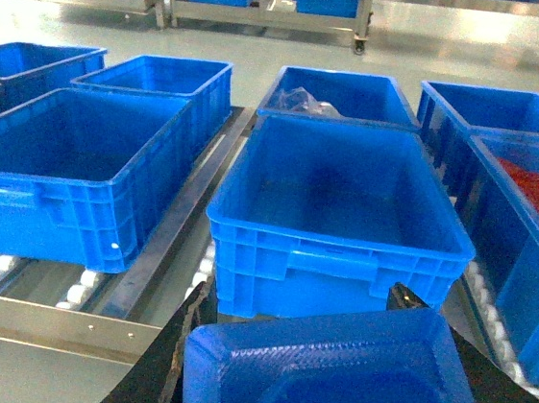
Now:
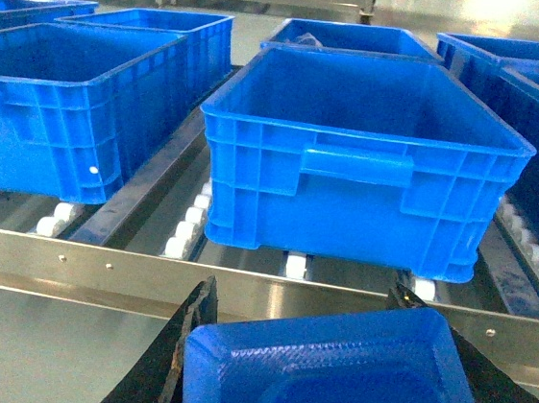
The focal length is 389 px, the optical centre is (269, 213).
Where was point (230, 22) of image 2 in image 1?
[229, 71]
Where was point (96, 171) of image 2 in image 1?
[117, 246]
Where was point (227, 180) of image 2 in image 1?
[228, 267]
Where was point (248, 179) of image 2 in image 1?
[246, 267]
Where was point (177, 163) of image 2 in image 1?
[184, 227]
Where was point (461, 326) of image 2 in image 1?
hidden
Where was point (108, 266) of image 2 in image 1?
[130, 334]
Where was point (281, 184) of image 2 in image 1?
[272, 272]
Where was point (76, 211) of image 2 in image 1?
[99, 277]
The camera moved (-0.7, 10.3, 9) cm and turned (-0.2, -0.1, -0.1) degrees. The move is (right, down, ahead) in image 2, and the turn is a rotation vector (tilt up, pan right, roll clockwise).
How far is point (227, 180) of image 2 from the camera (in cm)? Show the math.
Same point in image 1: (228, 267)
Lens distortion: small
Without the rotation = (228, 267) rotated by (0.2, 0.1, 0.1) degrees = (229, 266)
Parallax in y = 266 - 180 = 86 px
Pixels from centre = 266 - 213 = 53 px
Depth = (focal length * move down - pixels from centre * move ahead) / parallax = (389 * 10.3 - 53 * 9) / 86 = (4006.7 - 477) / 86 = 3529.7 / 86 = 41.0 cm
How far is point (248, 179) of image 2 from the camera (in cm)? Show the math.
Same point in image 1: (246, 267)
Lens distortion: small
Without the rotation = (246, 267) rotated by (0.2, 0.1, 0.1) degrees = (247, 266)
Parallax in y = 266 - 179 = 87 px
Pixels from centre = 266 - 213 = 53 px
Depth = (focal length * move down - pixels from centre * move ahead) / parallax = (389 * 10.3 - 53 * 9) / 87 = (4006.7 - 477) / 87 = 3529.7 / 87 = 40.6 cm
